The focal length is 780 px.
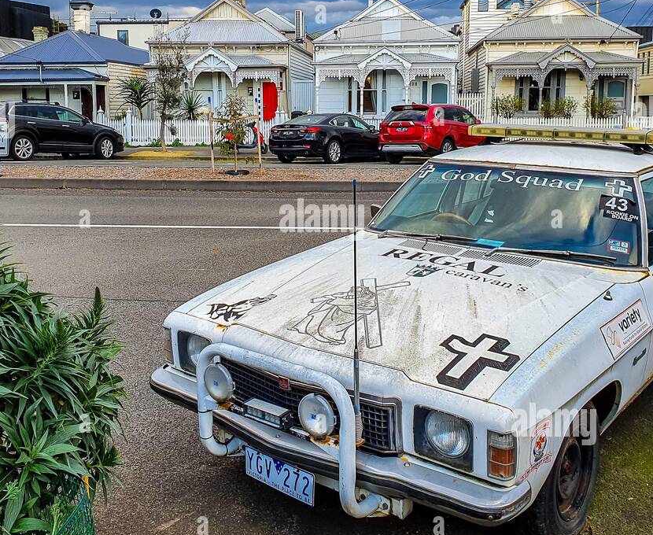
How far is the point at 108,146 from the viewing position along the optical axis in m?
25.4

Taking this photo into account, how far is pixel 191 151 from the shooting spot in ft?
92.3

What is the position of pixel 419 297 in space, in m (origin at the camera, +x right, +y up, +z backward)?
(0.45, -0.14, -3.76)

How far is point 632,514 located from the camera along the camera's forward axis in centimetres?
378

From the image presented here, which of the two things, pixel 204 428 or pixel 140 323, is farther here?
pixel 140 323

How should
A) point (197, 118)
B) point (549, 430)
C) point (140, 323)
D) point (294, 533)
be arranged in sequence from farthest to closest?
point (197, 118) → point (140, 323) → point (294, 533) → point (549, 430)

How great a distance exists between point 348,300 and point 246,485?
116 centimetres

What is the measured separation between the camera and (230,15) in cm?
3837

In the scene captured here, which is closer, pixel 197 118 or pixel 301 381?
pixel 301 381

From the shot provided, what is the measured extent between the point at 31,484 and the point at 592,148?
433 cm

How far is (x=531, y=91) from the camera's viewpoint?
121 ft

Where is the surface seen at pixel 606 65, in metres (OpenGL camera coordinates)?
(12.55, 9.05, -34.96)

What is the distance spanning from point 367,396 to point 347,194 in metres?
13.8

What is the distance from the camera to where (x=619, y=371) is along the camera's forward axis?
3.63 metres

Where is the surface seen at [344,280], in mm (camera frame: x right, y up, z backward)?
(96, -67, -4041)

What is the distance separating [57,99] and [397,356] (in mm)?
36073

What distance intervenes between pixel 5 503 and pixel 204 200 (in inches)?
529

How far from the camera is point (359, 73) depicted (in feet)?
117

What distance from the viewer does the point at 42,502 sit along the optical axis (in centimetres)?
236

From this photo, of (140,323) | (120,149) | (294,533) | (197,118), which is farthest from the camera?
(197,118)

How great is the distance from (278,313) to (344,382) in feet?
2.26

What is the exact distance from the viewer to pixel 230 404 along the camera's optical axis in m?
3.53

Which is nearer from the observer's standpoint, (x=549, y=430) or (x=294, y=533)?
(x=549, y=430)
